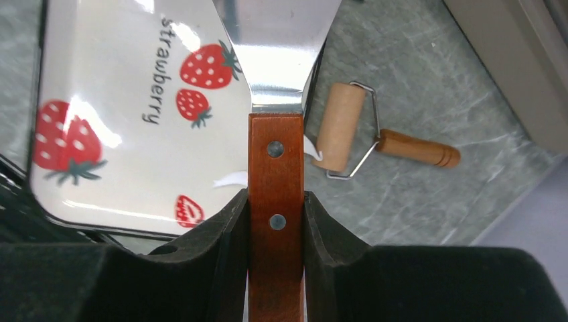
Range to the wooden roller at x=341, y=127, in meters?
about 0.313 meters

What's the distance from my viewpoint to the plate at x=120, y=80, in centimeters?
about 29.7 centimeters

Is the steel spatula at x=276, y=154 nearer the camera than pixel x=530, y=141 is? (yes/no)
yes

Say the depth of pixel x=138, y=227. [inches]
about 12.8 inches

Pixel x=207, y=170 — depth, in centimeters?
about 33.0 centimeters

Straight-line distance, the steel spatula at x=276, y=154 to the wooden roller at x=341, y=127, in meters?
about 0.200 meters

